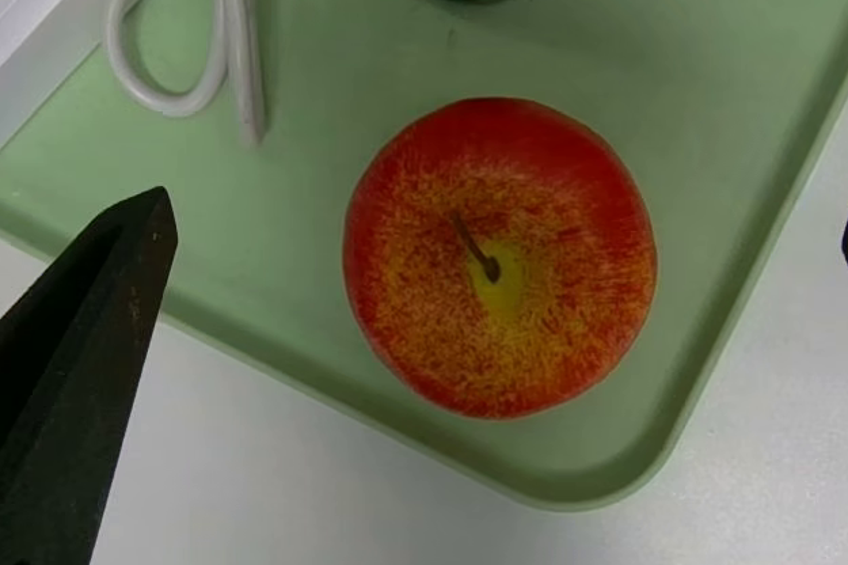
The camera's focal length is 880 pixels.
Would the apple go between two walls 4 cm apart?
[A] No [B] Yes

A

